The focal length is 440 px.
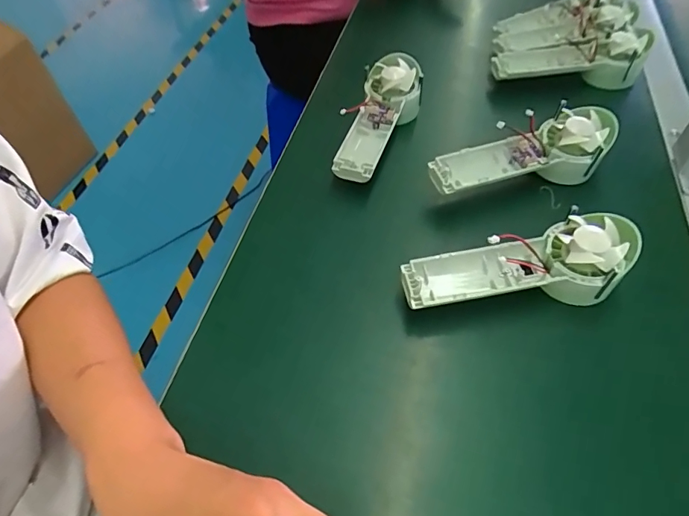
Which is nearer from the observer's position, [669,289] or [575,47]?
[669,289]

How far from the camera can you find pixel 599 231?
1.093 feet

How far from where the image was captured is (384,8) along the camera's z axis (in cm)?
73.7

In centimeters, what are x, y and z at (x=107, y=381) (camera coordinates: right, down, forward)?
(-15.7, 8.2, 29.2)

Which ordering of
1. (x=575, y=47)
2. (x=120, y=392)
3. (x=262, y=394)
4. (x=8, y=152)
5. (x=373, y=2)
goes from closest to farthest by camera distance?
(x=120, y=392), (x=8, y=152), (x=575, y=47), (x=373, y=2), (x=262, y=394)

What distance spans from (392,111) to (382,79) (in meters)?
0.050

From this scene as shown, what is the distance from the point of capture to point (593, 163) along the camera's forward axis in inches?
15.88

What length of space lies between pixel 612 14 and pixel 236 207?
1.213 metres

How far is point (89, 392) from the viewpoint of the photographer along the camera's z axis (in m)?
0.287

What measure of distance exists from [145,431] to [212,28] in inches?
98.14

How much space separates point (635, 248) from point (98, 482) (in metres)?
0.385

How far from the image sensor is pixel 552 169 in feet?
1.347

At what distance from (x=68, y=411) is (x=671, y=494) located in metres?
0.467

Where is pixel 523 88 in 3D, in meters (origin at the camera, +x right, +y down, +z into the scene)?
(0.212, -0.201, 0.524)

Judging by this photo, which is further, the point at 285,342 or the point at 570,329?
the point at 285,342

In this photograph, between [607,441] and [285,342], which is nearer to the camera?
[607,441]

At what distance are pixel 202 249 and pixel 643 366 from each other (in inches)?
51.17

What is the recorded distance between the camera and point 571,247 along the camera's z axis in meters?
0.336

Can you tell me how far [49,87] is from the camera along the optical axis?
1.464 m

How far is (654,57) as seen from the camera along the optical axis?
490mm

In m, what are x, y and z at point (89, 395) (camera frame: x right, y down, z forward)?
(-0.165, 0.089, 0.286)

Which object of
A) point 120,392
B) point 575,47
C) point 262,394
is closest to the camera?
point 120,392

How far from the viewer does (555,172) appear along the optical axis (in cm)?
41.4
